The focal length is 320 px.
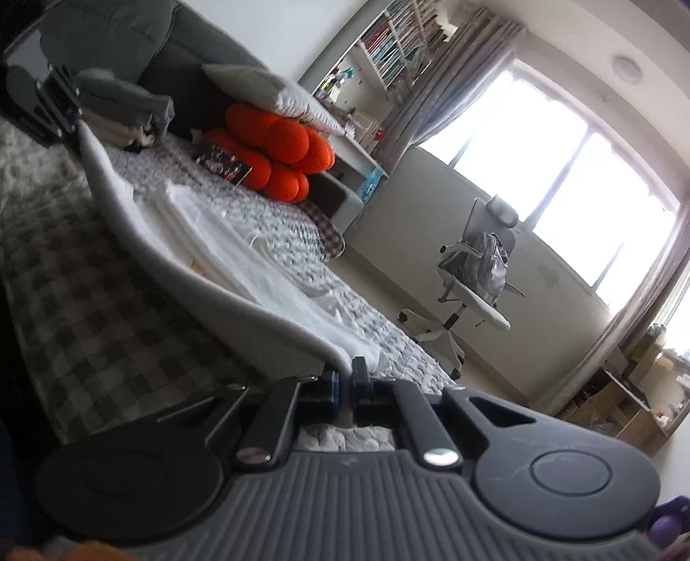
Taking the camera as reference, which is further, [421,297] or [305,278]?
[421,297]

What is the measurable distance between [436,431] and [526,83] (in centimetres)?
301.8

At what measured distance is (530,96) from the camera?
2.020 m

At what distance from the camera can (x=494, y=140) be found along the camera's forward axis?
220.8 centimetres

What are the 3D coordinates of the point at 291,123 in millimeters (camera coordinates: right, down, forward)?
(-152, -448, 796)

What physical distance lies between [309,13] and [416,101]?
4.111 ft

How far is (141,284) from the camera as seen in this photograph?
24.5 centimetres

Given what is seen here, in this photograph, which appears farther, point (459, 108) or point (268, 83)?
point (459, 108)

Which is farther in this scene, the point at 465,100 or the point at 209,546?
the point at 465,100

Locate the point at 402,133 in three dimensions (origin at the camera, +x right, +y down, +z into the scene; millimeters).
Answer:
(431, -1168, 2245)

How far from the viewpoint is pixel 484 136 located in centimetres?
223.2

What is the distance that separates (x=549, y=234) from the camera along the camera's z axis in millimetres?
2138

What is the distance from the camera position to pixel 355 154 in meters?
1.770

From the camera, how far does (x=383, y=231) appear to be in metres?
2.535

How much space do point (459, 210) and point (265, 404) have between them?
8.228ft

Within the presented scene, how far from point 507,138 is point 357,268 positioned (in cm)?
164.8

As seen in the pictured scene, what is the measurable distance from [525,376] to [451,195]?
5.168 feet

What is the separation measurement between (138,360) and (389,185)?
250.0cm

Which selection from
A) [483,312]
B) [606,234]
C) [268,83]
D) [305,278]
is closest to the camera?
[305,278]

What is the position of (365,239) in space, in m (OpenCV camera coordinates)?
(0.154, -0.382, 2.587)

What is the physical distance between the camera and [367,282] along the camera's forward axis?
7.750 feet

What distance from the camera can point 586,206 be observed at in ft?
6.533

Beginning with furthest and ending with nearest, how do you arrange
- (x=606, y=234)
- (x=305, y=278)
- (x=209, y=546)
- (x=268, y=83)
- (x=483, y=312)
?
(x=606, y=234) → (x=483, y=312) → (x=268, y=83) → (x=305, y=278) → (x=209, y=546)
